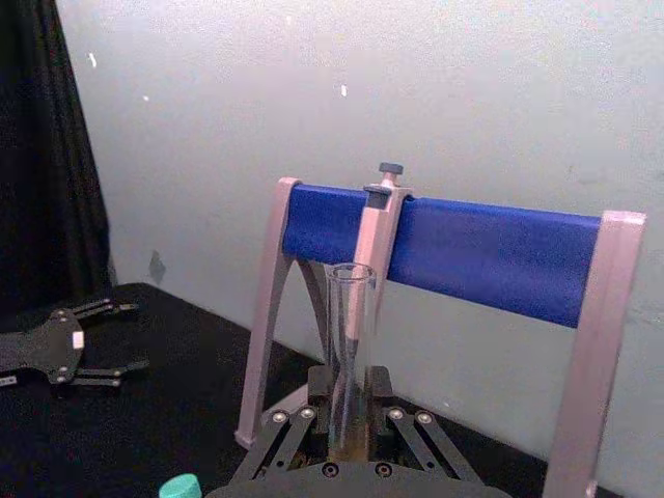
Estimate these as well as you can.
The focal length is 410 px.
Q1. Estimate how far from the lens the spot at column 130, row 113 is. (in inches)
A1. 30.0

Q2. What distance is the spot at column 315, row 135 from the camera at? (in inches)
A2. 19.7

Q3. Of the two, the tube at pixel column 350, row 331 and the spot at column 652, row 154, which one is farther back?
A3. spot at column 652, row 154

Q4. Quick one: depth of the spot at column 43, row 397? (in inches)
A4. 19.5

